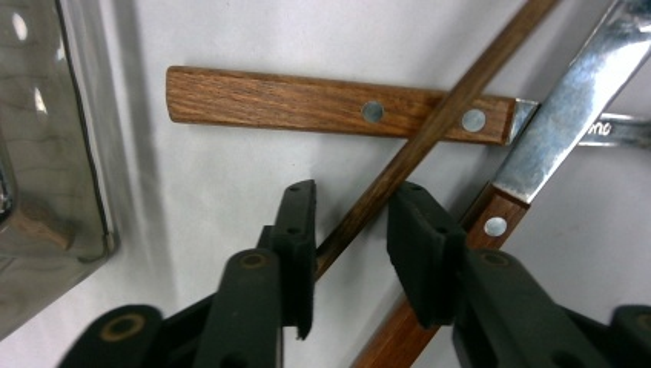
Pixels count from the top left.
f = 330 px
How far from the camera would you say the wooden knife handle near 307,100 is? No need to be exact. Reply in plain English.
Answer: Its depth is about 9 cm.
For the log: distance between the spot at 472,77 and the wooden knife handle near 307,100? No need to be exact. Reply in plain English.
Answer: Around 4 cm.
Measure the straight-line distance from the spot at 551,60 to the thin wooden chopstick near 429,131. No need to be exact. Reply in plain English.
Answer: Straight line: 4 cm.
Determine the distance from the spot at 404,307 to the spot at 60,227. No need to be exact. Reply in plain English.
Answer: Roughly 11 cm.
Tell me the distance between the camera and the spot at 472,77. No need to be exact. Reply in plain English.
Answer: About 9 cm.
